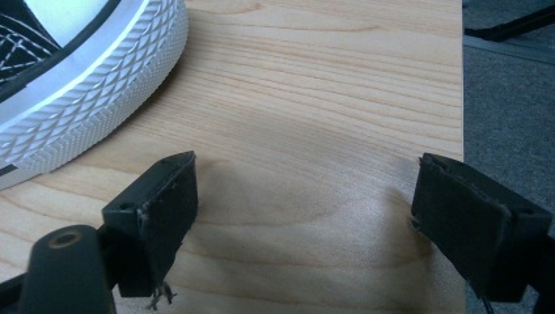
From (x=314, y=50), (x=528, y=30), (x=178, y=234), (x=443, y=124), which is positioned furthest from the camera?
(x=528, y=30)

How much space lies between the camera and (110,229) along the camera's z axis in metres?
0.061

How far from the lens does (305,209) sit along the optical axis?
10.4 cm

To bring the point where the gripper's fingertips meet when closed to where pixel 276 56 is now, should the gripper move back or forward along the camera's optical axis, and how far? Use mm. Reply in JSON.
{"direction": "forward", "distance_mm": 29}

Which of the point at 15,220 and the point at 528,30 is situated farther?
the point at 528,30

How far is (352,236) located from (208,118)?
7.6cm

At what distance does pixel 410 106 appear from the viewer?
0.415 ft

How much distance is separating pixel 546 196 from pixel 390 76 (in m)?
0.978

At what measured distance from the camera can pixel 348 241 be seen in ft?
0.324

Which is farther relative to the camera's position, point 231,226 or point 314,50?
point 314,50

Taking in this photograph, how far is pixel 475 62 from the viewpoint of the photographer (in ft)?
3.415

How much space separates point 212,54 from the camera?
143 mm

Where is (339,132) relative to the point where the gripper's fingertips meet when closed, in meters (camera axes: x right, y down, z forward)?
(0.018, -0.017, 0.008)

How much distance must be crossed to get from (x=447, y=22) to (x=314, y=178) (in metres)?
0.120

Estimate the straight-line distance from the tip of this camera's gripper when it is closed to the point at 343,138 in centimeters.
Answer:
2.5

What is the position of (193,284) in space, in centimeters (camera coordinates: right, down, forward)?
(-2.7, 4.2, 9.3)

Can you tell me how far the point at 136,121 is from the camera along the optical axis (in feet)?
0.405

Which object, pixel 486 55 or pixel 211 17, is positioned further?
pixel 486 55

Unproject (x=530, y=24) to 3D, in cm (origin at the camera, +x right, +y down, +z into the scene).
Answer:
(92.2, -48.2, 103.0)

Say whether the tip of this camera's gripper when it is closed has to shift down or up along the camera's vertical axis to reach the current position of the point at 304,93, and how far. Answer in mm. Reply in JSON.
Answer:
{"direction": "up", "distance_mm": 35}

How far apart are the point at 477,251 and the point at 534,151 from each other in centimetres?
108.7

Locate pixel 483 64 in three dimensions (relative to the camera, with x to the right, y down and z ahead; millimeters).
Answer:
(758, -337, 1036)

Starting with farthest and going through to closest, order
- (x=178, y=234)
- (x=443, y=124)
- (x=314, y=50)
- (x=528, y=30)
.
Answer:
(x=528, y=30) → (x=314, y=50) → (x=443, y=124) → (x=178, y=234)

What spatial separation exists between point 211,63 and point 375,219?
10.3 cm

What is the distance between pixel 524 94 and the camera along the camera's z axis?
3.167 feet

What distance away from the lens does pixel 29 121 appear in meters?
0.090

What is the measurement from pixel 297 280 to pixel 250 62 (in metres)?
0.101
